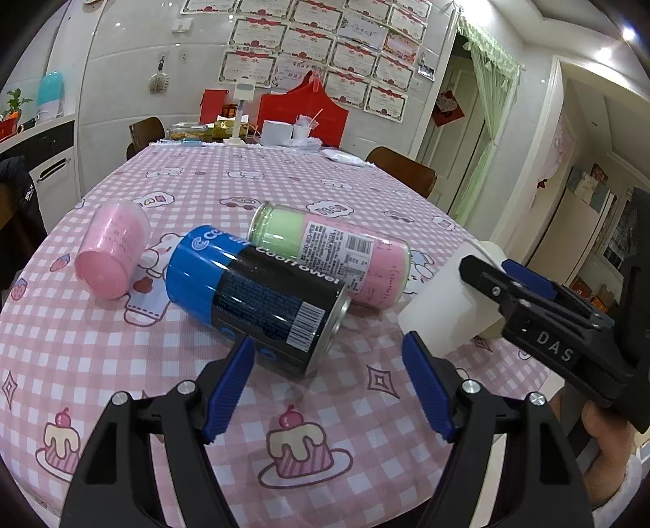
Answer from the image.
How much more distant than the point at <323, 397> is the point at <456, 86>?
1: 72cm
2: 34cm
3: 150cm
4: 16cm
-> 3
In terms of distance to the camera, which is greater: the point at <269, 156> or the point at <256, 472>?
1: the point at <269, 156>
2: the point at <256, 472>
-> 1
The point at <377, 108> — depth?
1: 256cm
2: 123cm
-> 2
